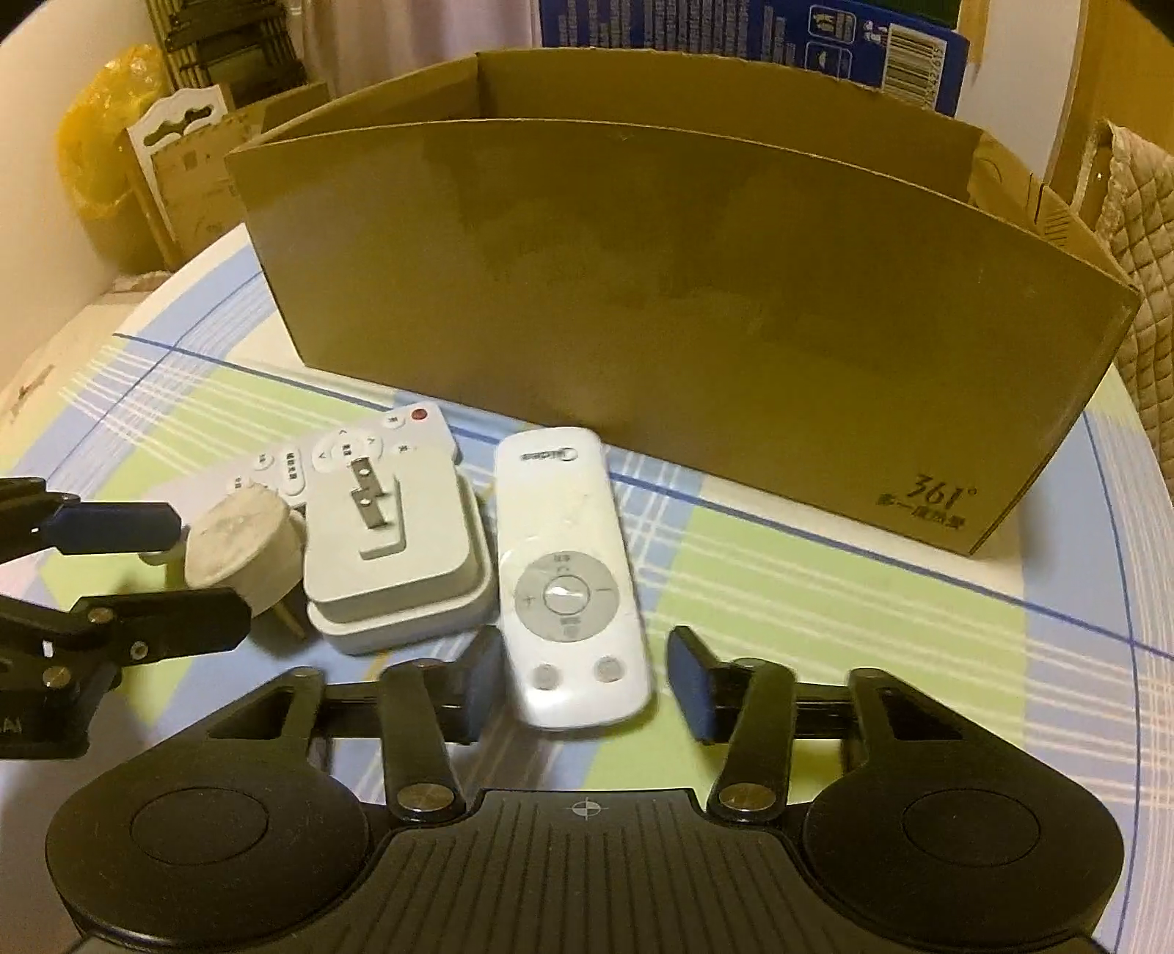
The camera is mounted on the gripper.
The physical width of the white Midea remote @ [572, 630] comes out to 4 centimeters.
Going straight from the cardboard box @ [792, 282] to the white Midea remote @ [572, 630] covers 12 centimeters.
